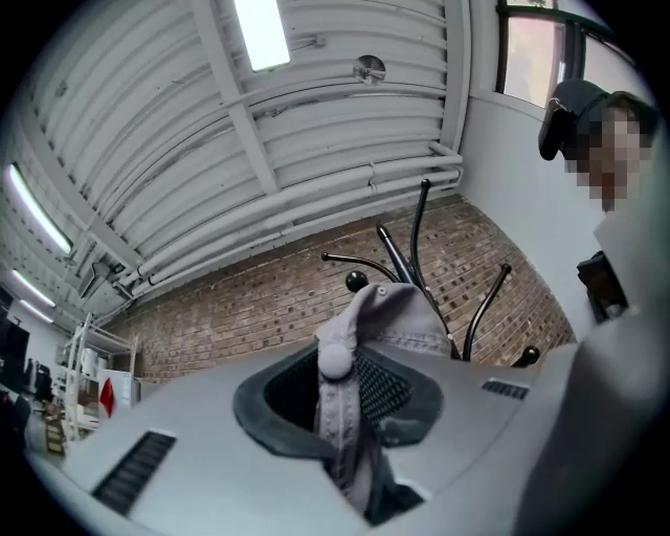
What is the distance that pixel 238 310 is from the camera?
3.514 ft

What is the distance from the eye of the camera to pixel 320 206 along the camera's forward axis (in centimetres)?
118.6

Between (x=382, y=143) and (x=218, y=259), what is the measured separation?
6.126 feet

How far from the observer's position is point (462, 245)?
110.6 cm

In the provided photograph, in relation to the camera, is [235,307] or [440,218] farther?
[440,218]

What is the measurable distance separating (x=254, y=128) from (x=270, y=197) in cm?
52.7

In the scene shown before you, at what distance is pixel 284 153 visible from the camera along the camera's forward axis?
113.9 cm

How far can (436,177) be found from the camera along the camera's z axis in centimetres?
123.4

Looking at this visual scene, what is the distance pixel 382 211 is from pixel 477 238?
0.931 metres

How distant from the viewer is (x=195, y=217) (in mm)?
1229

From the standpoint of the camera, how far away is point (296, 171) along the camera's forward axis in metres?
1.296

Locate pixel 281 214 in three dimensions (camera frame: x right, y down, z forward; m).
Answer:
(-0.416, -0.402, 1.174)

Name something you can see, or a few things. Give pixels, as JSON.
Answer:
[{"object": "cap", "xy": [393, 315]}]

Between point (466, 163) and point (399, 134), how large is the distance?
86.8 cm

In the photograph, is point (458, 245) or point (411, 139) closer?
point (458, 245)

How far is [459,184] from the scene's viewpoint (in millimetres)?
1364

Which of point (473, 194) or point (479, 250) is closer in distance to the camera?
point (479, 250)

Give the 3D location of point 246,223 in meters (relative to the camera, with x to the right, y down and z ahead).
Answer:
(-0.757, -0.361, 1.242)
